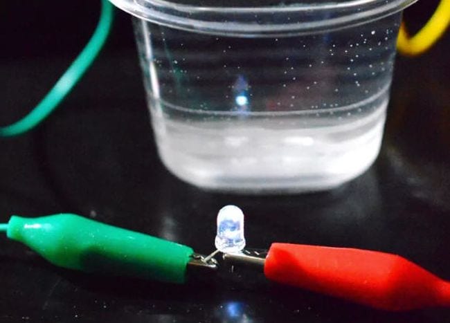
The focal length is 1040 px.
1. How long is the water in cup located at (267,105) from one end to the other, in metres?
0.050 m
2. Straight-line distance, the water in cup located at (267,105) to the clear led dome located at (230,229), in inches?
1.4 in
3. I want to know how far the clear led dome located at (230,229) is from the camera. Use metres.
0.195 m
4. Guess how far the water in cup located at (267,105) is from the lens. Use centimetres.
22.1 cm
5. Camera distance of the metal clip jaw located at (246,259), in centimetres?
19.5 cm
